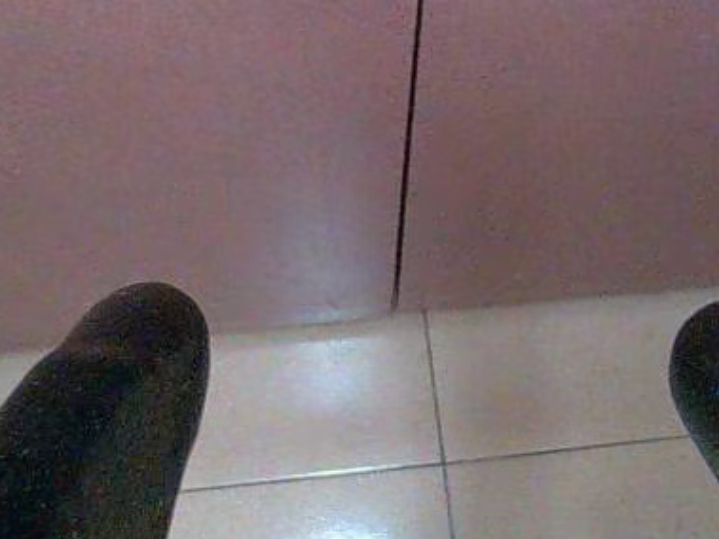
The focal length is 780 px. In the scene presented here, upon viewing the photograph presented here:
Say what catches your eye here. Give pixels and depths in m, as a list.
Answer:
- cabinet doors [405, 46]: 0.319 m

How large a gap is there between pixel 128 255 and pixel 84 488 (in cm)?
45.8

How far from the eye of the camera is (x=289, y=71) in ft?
1.083

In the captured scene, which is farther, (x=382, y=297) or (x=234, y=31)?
(x=382, y=297)

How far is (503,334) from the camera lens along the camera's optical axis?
0.725 m

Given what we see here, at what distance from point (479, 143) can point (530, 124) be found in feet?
0.099

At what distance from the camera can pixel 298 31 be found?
0.305 m

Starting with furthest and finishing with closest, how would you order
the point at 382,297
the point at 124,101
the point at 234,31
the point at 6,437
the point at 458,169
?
the point at 382,297 > the point at 458,169 > the point at 124,101 > the point at 234,31 > the point at 6,437

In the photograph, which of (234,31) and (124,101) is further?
(124,101)

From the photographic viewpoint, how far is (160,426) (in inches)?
3.29

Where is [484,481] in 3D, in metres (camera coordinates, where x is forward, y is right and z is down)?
(0.688, 0.114, 0.191)

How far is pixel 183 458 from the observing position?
9.5 centimetres

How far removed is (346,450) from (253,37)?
47.5cm

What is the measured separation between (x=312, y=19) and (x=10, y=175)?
19.1cm

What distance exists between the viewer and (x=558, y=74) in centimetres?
34.8

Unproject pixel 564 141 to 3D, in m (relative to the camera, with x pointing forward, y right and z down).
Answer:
(0.411, 0.111, -0.070)

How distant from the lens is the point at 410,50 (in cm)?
32.2

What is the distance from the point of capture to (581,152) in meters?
0.426
